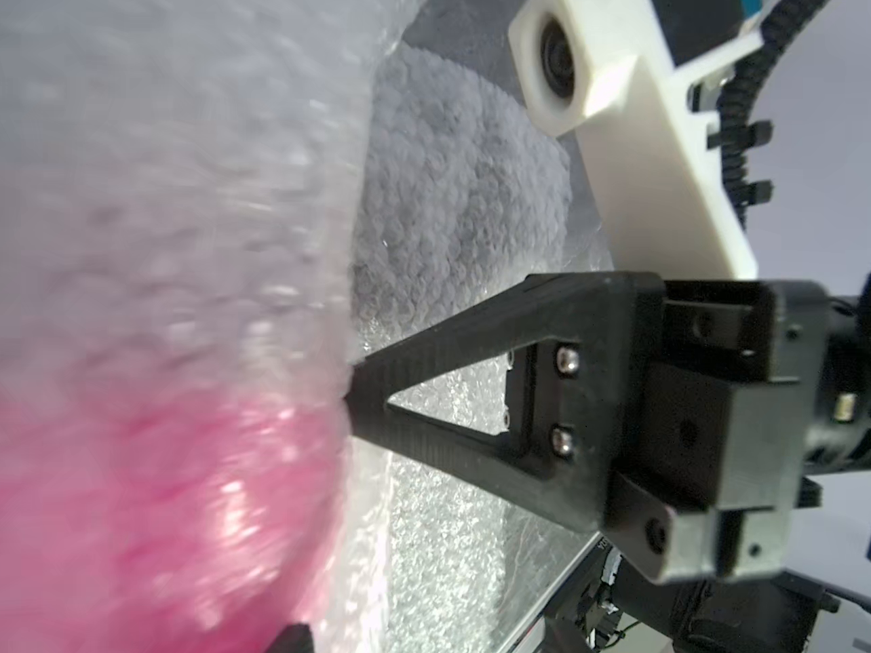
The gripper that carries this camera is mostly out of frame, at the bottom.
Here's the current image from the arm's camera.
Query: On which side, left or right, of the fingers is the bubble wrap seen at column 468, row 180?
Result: It's right for the bubble wrap seen at column 468, row 180.
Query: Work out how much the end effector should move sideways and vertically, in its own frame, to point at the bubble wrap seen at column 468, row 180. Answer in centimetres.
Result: It's 2.4 cm to the right and 7.4 cm up in the gripper's frame.
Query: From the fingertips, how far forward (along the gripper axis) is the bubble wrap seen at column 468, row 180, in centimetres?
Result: 16.2 cm or so.
